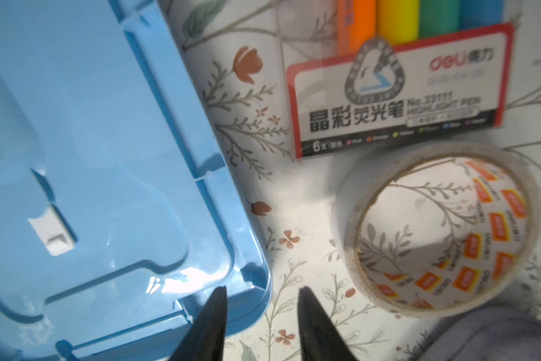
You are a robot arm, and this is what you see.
Q: Held up as a printed transparency and seen from its reverse side, which side of the blue lid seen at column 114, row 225 would the tape roll be on, right or left?
A) left
B) right
A: A
Q: Which side of the blue lid would I tap, right or left as seen in the image, to move it closer to the tape roll?
A) right
B) left
A: B
Q: Hooking the grey cloth seen at column 497, row 340 and towing it rightward across the picture would take it which way, away from the centre or toward the centre?
A) away from the centre
B) toward the centre
A: A
